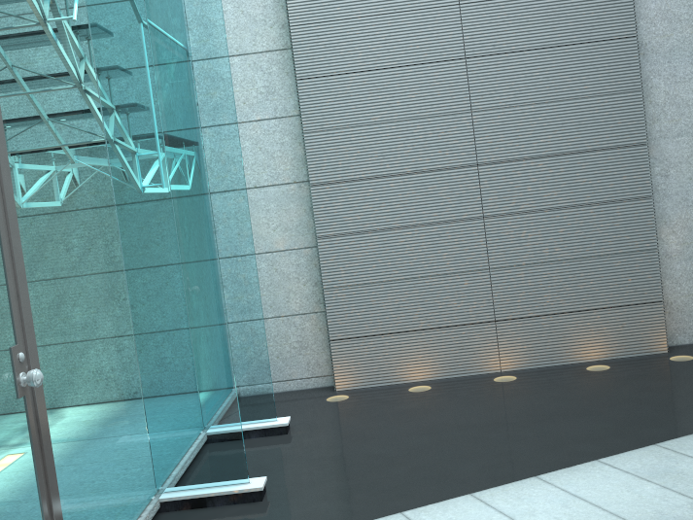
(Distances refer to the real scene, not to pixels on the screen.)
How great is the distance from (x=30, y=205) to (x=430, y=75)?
2.95m

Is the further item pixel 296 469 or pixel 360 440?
pixel 360 440

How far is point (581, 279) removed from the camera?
16.6 ft

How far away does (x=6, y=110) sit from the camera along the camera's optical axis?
8.20 feet

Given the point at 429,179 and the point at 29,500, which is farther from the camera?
the point at 429,179

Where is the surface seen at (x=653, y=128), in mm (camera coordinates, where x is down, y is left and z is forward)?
(-791, -1852, 5160)

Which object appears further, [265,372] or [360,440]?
[265,372]

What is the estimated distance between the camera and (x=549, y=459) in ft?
11.4

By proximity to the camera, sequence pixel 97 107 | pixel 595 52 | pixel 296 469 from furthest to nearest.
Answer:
pixel 595 52, pixel 296 469, pixel 97 107

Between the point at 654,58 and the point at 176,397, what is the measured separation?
350cm

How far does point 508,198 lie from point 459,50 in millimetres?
912

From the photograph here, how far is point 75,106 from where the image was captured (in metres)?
3.09

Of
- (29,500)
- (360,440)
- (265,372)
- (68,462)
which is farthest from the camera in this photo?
(265,372)

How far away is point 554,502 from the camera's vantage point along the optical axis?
287cm

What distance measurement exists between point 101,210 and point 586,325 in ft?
9.98

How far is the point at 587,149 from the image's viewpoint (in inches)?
197

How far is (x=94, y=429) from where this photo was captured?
2.90 m

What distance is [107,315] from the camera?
3162 mm

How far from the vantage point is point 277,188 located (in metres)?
5.27

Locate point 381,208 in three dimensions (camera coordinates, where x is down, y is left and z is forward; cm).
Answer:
(-30, -21, 507)

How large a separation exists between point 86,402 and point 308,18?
2.91m

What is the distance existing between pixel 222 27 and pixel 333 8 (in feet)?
3.16

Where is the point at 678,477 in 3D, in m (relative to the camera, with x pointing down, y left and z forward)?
(0.75, -1.14, 2.95)
